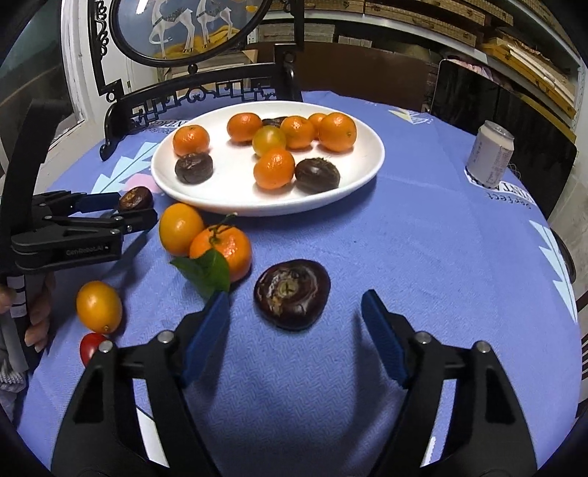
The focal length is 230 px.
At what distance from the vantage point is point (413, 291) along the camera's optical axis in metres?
0.14

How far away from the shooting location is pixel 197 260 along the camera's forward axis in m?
0.11

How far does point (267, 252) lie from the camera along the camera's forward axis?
0.16 m

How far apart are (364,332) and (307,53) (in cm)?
113.6

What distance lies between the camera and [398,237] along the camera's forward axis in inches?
6.88

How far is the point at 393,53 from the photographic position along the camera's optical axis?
67.3 cm

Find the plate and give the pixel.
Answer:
(228, 198)

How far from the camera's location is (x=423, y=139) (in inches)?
12.59

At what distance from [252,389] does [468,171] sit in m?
0.38

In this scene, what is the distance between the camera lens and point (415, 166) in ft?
0.84

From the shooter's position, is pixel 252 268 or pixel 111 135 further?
pixel 111 135

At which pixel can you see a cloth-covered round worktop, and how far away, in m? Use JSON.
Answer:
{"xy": [423, 239], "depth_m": 0.174}

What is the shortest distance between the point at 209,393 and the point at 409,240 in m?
0.18

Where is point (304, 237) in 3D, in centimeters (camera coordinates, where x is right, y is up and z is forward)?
(0.8, -0.3, 17.4)

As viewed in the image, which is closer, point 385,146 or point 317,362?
point 317,362

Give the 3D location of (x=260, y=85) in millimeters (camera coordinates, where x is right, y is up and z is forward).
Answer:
(-63, 275, 352)

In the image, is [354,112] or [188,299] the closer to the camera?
[188,299]

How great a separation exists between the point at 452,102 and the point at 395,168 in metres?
0.82

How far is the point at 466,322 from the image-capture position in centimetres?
11.9
